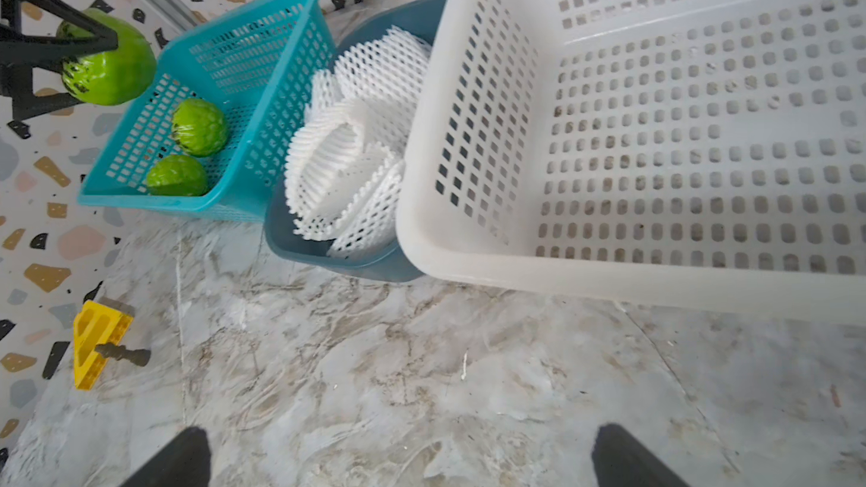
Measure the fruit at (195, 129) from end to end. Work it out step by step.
Actual span ≈ 6.7 cm
Edges: (180, 145), (217, 109)
Apparent span = sqrt((217 - 180)^2 + (145 - 109)^2) = 52 px
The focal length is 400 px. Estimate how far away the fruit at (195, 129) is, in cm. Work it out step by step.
Distance from the camera = focal length * actual span / apparent span = 400 * 6.7 / 52 = 51.5 cm
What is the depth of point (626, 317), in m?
0.23
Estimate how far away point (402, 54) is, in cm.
34.5
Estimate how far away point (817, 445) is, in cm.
17.3
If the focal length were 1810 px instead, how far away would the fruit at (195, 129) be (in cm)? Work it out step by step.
Distance from the camera = focal length * actual span / apparent span = 1810 * 6.7 / 52 = 233.2 cm
